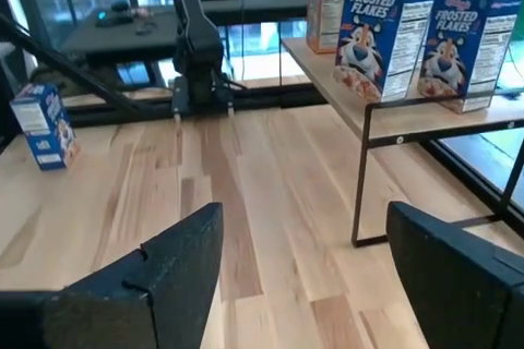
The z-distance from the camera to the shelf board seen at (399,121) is 373 mm.
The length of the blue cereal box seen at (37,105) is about 135 mm.
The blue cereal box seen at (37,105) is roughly 71 mm across.
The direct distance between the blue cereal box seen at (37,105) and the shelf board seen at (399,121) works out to 498 mm.
